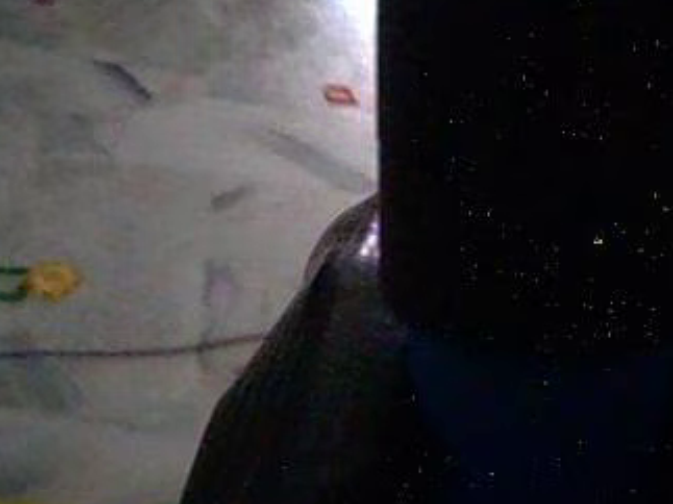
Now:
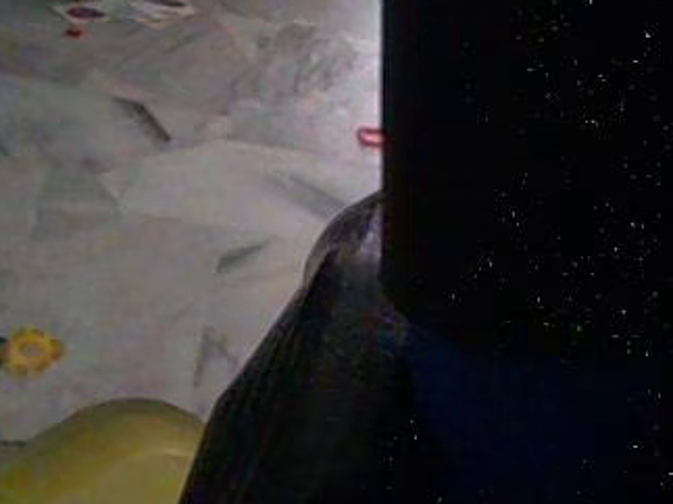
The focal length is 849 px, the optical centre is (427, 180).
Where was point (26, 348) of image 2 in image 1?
[49, 277]
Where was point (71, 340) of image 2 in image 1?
[87, 270]
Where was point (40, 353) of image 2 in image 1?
[62, 281]
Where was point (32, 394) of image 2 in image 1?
[59, 315]
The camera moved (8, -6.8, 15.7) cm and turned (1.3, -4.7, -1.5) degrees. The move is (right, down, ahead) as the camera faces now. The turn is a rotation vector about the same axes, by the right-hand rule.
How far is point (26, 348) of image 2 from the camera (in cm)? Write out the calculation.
Same point in image 1: (49, 277)
Lens distortion: small
With the camera's turn undone = (49, 277) rotated by (-1.3, 4.7, 1.5) degrees = (126, 284)
Shift in x = 126 - 26 = 100 px
Pixels from centre = 126 - 427 = -301 px
Depth = (focal length · move right - pixels from centre · move ahead) / shift = (849 · 8 - (-301) · 15.7) / 100 = (6792 - (-4725.7)) / 100 = 11517.7 / 100 = 115.2 cm
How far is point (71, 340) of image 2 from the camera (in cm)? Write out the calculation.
Same point in image 1: (87, 270)
Lens distortion: small
With the camera's turn undone = (87, 270) rotated by (-1.3, 4.7, 1.5) degrees = (162, 279)
Shift in x = 162 - 71 = 91 px
Pixels from centre = 162 - 427 = -265 px
Depth = (focal length · move right - pixels from centre · move ahead) / shift = (849 · 8 - (-265) · 15.7) / 91 = (6792 - (-4160.5)) / 91 = 10952.5 / 91 = 120.4 cm
